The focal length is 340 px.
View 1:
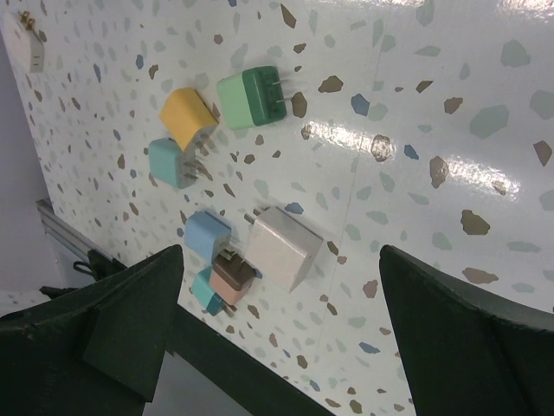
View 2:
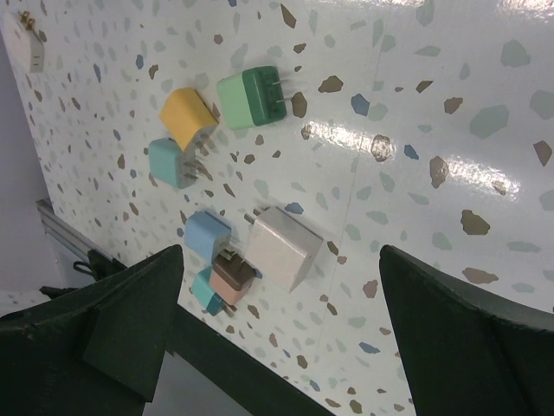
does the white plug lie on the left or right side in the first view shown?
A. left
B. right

A

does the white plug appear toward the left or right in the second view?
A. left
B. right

A

